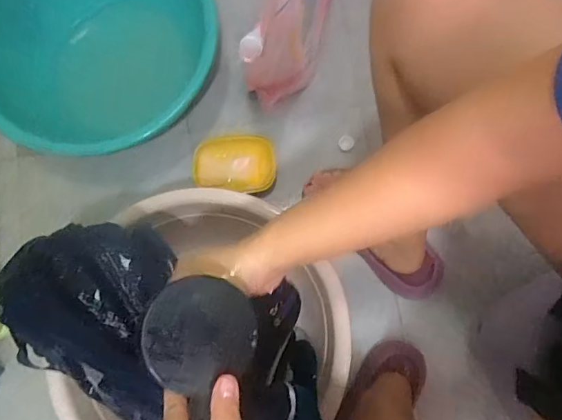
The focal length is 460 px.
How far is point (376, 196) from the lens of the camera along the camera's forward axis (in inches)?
13.69

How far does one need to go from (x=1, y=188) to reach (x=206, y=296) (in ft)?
2.077

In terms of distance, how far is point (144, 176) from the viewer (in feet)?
2.621

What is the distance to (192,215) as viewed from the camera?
0.669m

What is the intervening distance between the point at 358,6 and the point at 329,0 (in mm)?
55

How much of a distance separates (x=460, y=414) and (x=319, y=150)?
1.572 ft

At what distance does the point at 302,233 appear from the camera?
1.226 ft

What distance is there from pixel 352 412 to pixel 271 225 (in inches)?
14.99

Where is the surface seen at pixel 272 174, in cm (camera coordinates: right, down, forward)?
(-1.4, -5.8, 76.5)

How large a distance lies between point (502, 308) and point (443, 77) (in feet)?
1.167

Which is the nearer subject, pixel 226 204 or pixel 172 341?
pixel 172 341

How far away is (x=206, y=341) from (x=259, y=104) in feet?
1.694

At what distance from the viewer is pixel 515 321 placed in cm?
60.5

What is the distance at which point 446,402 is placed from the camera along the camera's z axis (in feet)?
2.401

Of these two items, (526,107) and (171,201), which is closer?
(526,107)

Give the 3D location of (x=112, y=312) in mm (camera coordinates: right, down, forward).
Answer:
(-173, 105, 474)

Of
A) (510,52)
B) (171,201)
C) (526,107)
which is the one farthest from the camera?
(171,201)

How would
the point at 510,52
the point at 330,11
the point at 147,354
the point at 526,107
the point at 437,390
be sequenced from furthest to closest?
the point at 330,11 → the point at 437,390 → the point at 510,52 → the point at 147,354 → the point at 526,107

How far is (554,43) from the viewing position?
1.256 ft

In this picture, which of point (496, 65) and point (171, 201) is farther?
point (171, 201)

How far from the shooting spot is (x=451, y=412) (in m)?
0.727

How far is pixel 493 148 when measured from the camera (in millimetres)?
305

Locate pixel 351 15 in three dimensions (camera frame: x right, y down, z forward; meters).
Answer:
(0.125, -0.349, 0.829)
